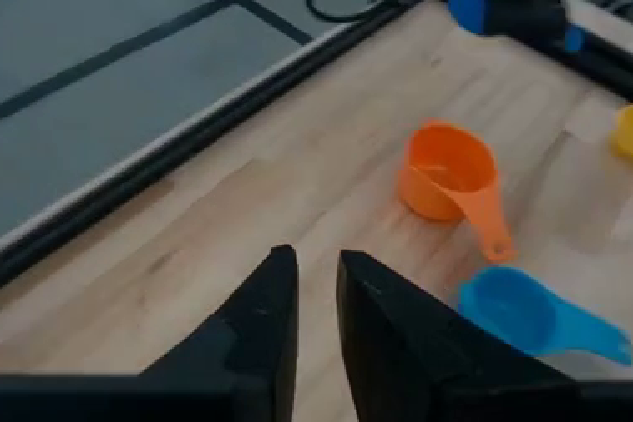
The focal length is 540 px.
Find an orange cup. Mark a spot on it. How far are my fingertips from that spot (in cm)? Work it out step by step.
Where the fingertips would meet: pixel (324, 276), depth ≈ 11.0 cm
Orange cup: pixel (450, 199), depth ≈ 47.9 cm
Ahead = object depth - fingertip depth = 47.9 - 11.0 = 36.9 cm
Right of the fingertips ≈ 14.6 cm
Down from the fingertips ≈ -0.4 cm
Straight-line distance = √(ahead² + right² + down²) = √(36.9² + 14.6² + (-0.4)²) = 39.7 cm
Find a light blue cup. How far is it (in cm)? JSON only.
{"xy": [510, 304], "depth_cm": 43.3}
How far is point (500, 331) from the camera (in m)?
0.42
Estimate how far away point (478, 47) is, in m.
0.70
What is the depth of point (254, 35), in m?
2.04
